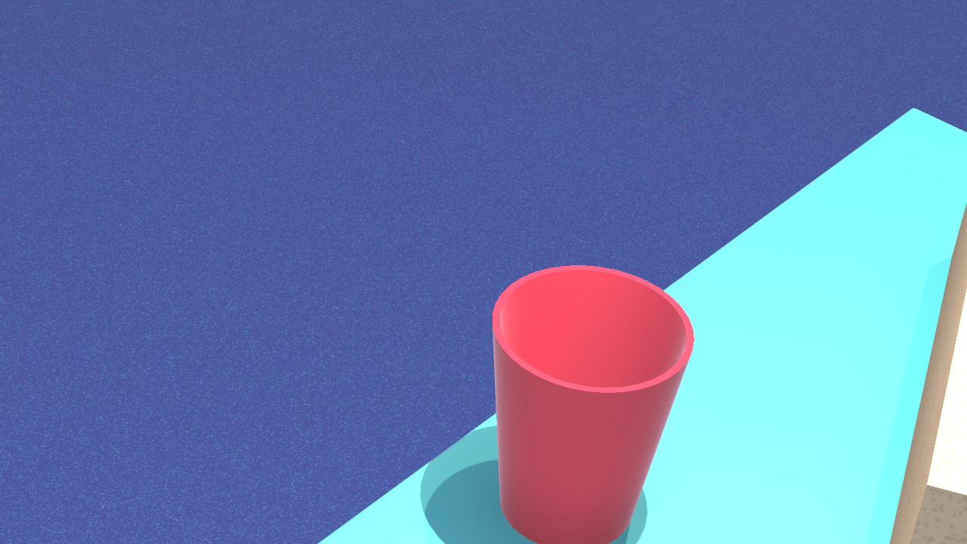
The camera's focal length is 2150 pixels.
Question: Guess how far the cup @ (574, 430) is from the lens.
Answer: 0.84 m.

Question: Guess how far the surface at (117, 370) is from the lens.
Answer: 2.38 m.

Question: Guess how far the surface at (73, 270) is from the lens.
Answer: 2.52 m.

